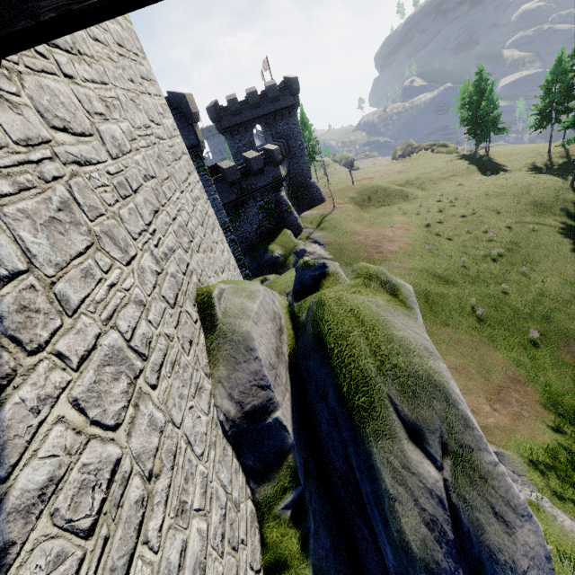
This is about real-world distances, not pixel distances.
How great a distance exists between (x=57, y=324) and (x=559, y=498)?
16313 millimetres

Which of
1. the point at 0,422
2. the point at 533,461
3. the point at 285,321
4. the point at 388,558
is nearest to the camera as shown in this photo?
the point at 0,422

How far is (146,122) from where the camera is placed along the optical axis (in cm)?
547

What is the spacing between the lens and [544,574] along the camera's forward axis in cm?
467

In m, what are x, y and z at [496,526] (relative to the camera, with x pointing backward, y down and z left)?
(-4.62, 3.84, -3.36)

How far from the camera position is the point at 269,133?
149ft

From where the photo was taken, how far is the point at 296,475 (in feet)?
15.7

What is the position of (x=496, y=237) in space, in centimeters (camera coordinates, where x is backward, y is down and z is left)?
(-2753, -477, -2000)

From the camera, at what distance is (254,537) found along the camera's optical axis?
4.22 metres

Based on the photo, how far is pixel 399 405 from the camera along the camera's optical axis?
4.71 meters

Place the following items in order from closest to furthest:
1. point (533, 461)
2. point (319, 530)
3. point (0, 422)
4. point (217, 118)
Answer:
point (0, 422)
point (319, 530)
point (533, 461)
point (217, 118)

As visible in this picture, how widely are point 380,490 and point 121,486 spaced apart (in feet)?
11.4

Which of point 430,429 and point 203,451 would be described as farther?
point 430,429

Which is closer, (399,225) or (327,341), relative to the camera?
(327,341)

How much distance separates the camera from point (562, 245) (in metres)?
25.8

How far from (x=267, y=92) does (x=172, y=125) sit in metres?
34.0

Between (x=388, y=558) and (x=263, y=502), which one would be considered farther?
(x=263, y=502)

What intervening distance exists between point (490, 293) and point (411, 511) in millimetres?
22667

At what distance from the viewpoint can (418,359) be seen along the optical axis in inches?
209

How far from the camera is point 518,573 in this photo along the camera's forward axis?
448 cm

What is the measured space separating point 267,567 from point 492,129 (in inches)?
2397

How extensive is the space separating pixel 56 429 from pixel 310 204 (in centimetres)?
4259

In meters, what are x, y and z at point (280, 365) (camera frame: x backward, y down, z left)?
(-5.74, 1.55, 0.13)
